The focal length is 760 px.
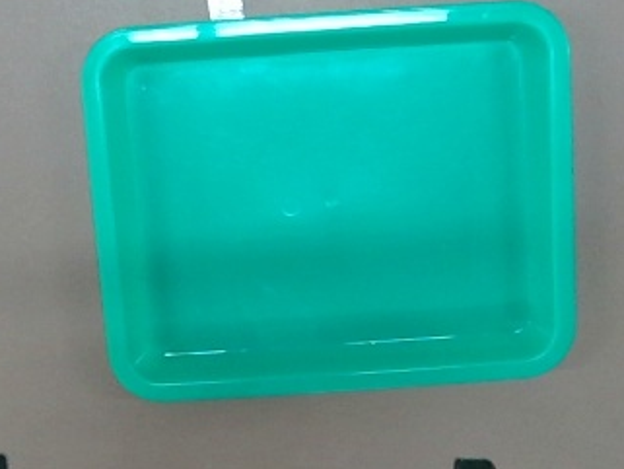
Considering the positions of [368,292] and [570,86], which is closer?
[570,86]

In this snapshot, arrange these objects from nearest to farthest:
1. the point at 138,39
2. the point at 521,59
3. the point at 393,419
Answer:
the point at 138,39
the point at 521,59
the point at 393,419

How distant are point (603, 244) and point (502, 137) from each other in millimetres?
111

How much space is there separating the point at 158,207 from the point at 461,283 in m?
0.23

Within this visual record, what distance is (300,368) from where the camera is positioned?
0.55 meters

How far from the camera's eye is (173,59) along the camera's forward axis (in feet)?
1.71

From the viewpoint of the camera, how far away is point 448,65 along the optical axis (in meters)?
0.54

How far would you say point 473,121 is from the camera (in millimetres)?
543

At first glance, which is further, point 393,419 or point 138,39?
point 393,419

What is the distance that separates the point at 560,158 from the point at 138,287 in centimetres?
31.0

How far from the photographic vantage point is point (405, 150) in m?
0.55

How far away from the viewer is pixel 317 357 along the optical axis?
0.56m

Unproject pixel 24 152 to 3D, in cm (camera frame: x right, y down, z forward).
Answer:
(-20.8, -5.9, 53.3)

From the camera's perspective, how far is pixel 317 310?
56.4cm

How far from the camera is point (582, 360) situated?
579 millimetres

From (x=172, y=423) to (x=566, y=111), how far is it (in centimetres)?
36.4

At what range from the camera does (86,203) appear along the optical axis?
54.2 centimetres

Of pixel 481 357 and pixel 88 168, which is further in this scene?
pixel 481 357

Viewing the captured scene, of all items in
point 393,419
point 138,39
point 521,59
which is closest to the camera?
point 138,39

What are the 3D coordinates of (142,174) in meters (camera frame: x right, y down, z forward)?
(-0.123, -0.044, 0.539)

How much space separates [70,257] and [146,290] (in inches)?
2.40

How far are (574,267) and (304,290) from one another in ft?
0.63

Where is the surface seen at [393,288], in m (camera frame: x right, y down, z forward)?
(0.060, 0.039, 0.563)
